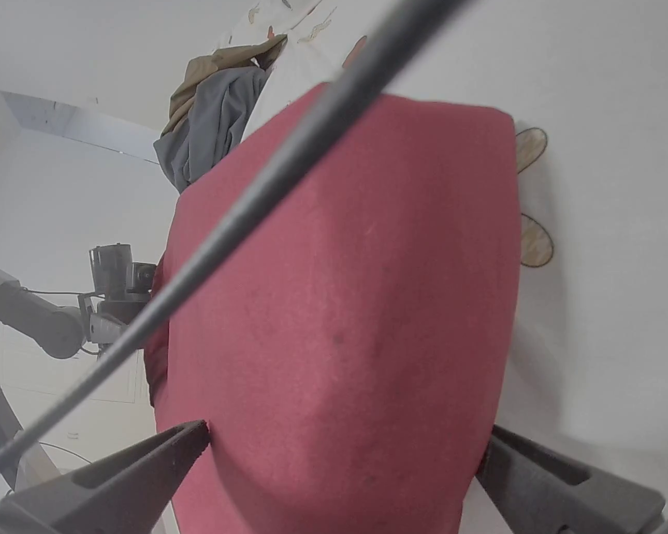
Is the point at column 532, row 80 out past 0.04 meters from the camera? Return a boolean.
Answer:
True
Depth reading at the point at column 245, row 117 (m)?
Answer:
0.463 meters.
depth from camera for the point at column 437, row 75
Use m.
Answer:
0.133 meters.
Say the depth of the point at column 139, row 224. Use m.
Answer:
2.630 meters.
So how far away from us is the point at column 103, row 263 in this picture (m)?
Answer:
0.262 meters.
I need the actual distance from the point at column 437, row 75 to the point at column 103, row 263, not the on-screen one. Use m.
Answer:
0.373 meters.
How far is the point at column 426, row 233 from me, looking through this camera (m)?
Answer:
0.061 meters.
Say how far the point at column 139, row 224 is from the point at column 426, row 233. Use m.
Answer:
3.434 meters.
